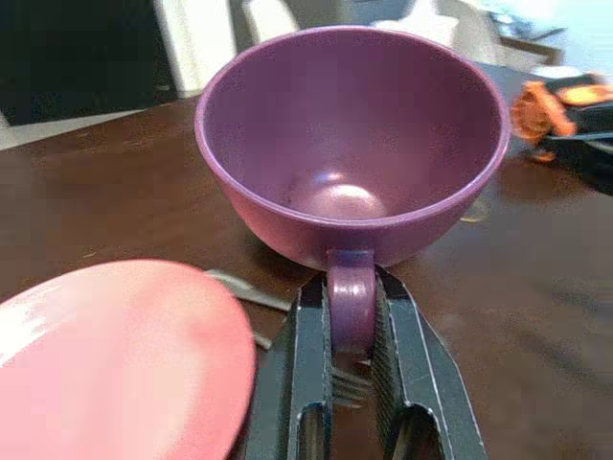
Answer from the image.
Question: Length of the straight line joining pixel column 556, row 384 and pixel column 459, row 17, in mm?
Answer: about 1039 millimeters

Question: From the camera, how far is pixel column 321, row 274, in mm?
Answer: about 101 millimeters

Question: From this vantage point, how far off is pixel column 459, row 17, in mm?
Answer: about 1014 millimeters

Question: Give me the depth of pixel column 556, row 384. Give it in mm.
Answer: about 239 millimeters

